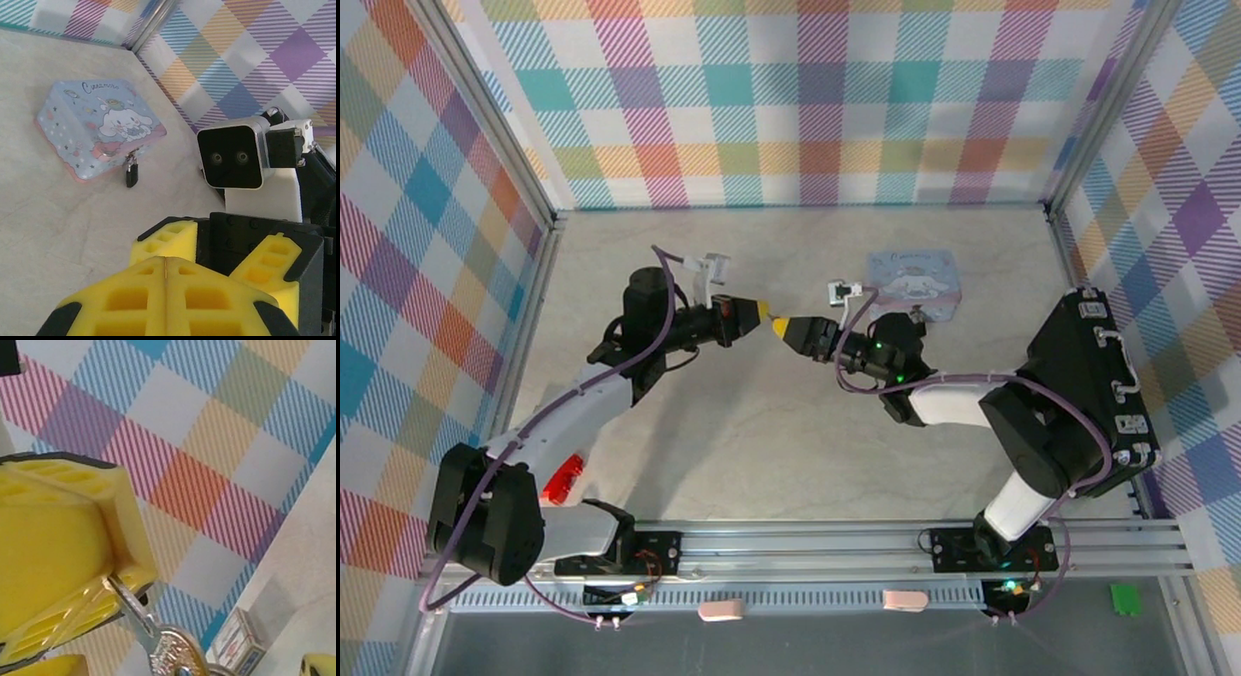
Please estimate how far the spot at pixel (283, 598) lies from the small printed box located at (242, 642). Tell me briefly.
Best guess: 66 mm.
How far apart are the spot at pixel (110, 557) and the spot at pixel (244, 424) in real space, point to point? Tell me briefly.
About 607 mm apart.
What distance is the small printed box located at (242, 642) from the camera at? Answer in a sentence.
It's about 516 mm away.
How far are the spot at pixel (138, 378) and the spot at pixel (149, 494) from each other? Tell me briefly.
About 163 mm.
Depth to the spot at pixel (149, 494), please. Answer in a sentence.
I'd estimate 674 mm.
